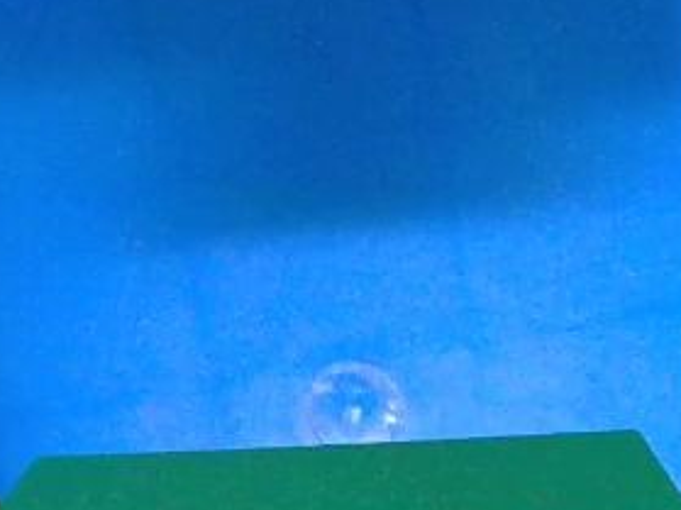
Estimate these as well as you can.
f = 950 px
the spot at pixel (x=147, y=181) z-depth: 5.9 inches
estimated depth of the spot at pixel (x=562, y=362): 6.1 inches
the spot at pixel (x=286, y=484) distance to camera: 3.4 inches
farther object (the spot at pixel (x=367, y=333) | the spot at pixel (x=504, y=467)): the spot at pixel (x=367, y=333)
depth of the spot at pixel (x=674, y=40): 5.6 inches
